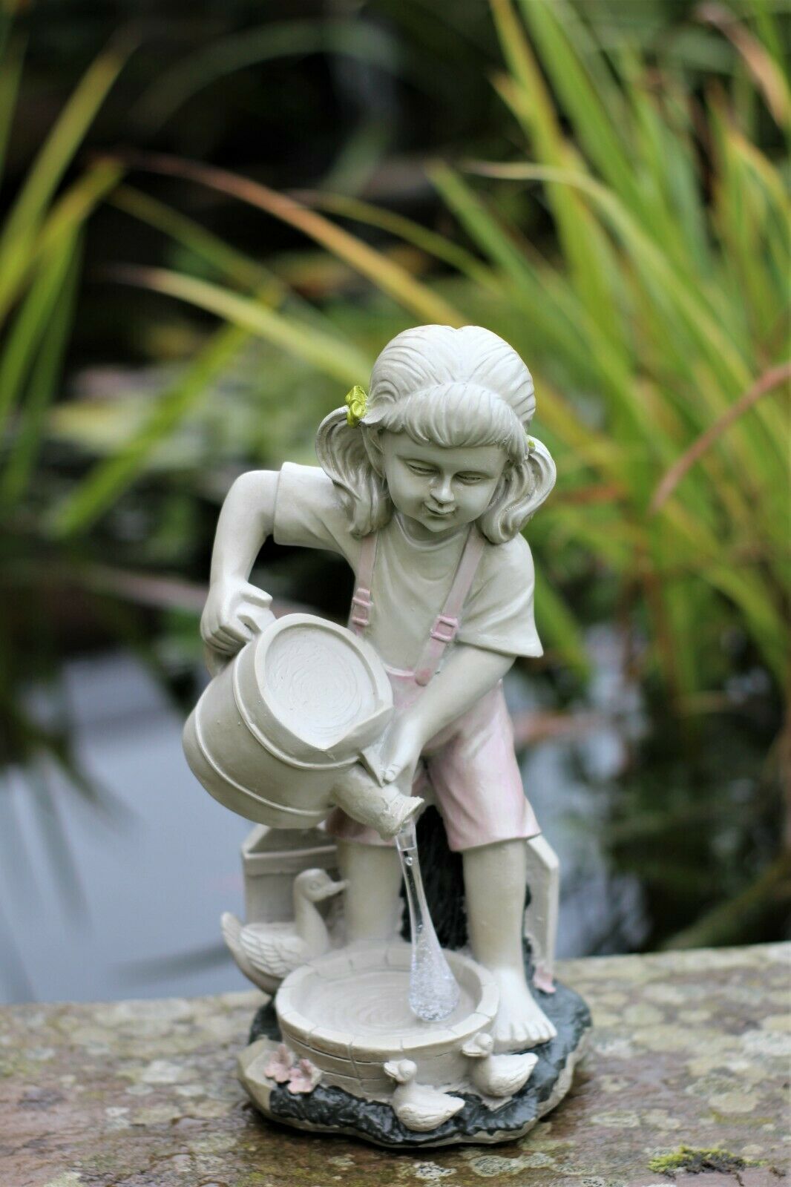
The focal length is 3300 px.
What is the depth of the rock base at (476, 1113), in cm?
133.7
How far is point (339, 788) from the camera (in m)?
1.35
